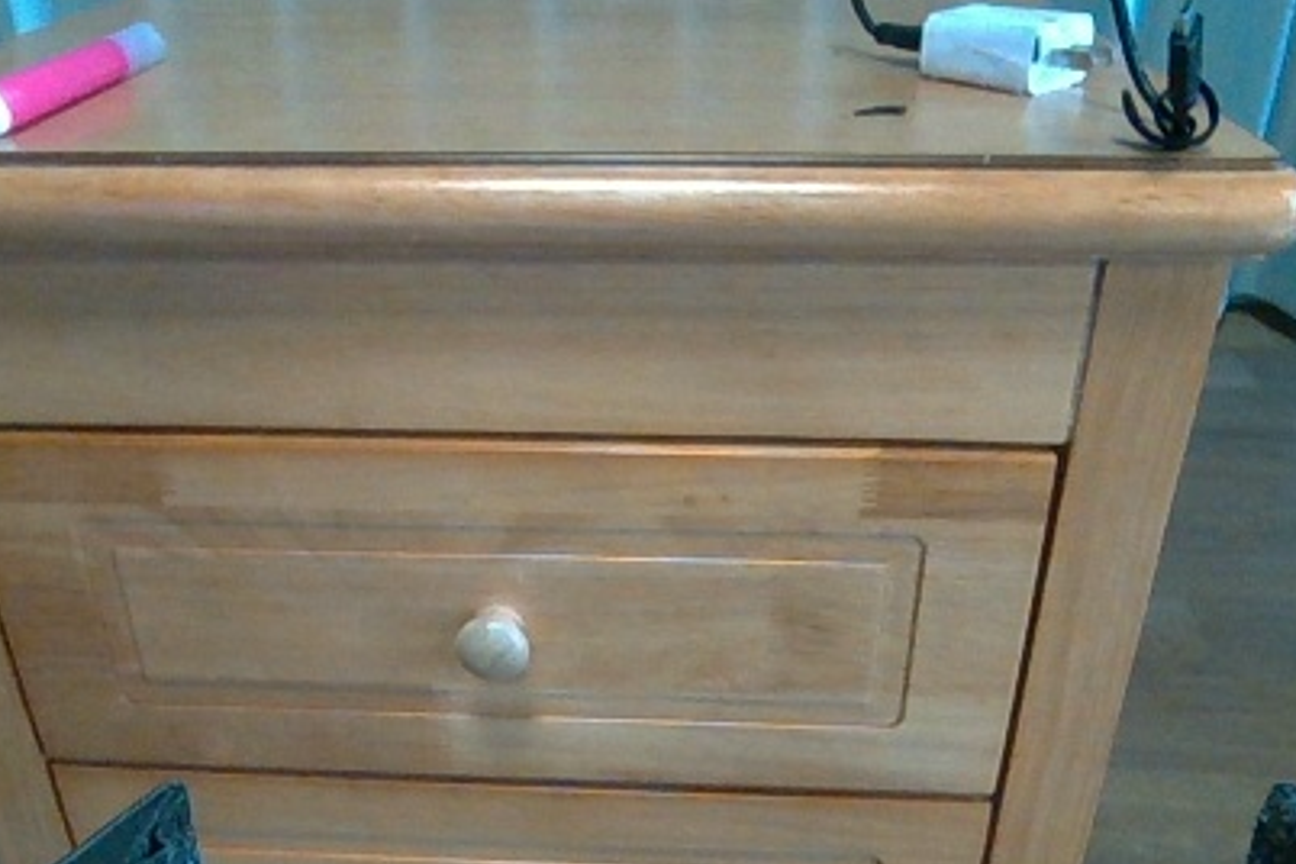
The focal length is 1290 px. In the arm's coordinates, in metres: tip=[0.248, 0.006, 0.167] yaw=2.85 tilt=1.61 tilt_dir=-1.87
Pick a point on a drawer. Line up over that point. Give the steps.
Drawer: pixel (272, 604)
Spot straight below the gripper: below the picture
Gap right in the picture ~ -0.128 m
Gap up in the picture ~ 0.315 m
Picture right, in the arm's axes = (cos(yaw), sin(yaw)) = (cos(2.85), sin(2.85)) = (-0.958, 0.287)
Picture up, in the arm's axes = (-sin(yaw), cos(yaw)) = (-0.287, -0.958)
Move = gap right * picture right + gap up * picture up = -0.128 * (-0.958, 0.287) + 0.315 * (-0.287, -0.958) = (0.032, -0.339) m
New position = tip + move = (0.248, 0.006) + (0.032, -0.339) = (0.280, -0.333) m
Length of the move = sqrt(0.032**2 + (-0.339)**2) = 0.341 m
Already lined up (within 0.02 m)? 0.341 >= 0.02, so no
